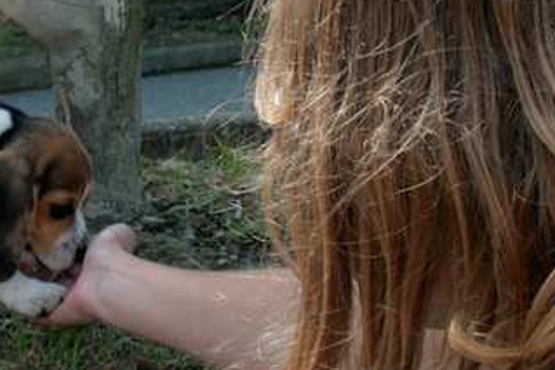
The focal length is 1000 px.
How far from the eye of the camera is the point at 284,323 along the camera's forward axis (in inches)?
87.5

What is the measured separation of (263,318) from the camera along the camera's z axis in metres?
2.28

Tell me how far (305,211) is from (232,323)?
2.15ft

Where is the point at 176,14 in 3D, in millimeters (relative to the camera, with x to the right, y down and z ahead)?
(-1024, -1729, 10100)

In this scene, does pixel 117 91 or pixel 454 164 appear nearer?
pixel 454 164

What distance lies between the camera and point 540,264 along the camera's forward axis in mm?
1568

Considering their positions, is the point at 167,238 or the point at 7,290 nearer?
the point at 7,290

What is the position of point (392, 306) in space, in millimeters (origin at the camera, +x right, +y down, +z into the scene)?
(184, 197, 1644)

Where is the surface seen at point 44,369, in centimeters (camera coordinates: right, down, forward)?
(-69, 55, 292)

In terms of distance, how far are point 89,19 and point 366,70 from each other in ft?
6.68

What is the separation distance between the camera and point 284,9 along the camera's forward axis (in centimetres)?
178

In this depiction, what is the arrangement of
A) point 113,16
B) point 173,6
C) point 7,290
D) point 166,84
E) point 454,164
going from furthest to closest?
point 173,6
point 166,84
point 113,16
point 7,290
point 454,164

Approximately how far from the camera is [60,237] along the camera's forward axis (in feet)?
9.64

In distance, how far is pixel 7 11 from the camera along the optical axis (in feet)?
11.2

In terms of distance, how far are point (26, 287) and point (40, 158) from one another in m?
0.38

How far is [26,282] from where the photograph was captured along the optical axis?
2.92 m

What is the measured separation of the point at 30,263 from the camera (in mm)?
3046

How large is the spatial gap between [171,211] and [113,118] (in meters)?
0.49

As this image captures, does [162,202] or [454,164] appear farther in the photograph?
[162,202]

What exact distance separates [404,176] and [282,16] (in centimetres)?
39

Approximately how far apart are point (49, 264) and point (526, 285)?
1.76m

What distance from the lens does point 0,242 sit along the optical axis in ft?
9.19

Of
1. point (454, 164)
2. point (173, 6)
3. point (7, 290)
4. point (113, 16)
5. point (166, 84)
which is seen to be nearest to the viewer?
point (454, 164)
